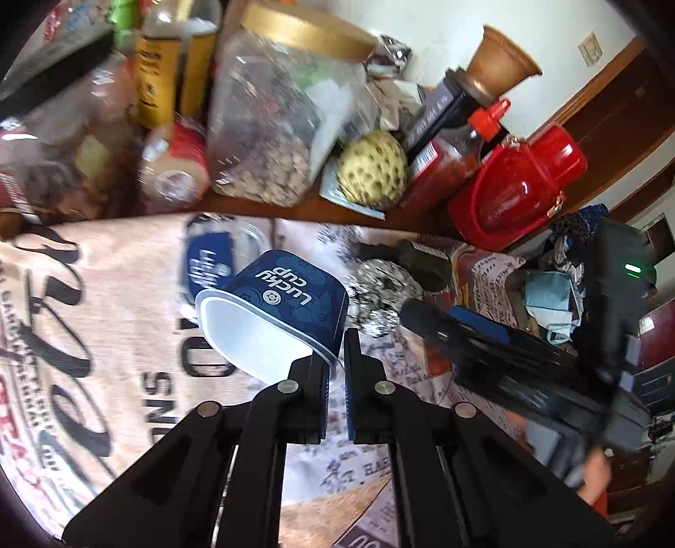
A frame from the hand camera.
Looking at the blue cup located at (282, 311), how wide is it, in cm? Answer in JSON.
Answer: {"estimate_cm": 5.5}
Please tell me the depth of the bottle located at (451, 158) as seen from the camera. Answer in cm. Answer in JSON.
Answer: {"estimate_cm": 22.4}
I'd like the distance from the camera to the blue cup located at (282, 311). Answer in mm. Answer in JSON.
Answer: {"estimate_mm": 100}
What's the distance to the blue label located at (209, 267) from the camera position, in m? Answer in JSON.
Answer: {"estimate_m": 0.156}
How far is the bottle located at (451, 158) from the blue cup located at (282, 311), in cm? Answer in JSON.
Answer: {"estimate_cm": 22.4}
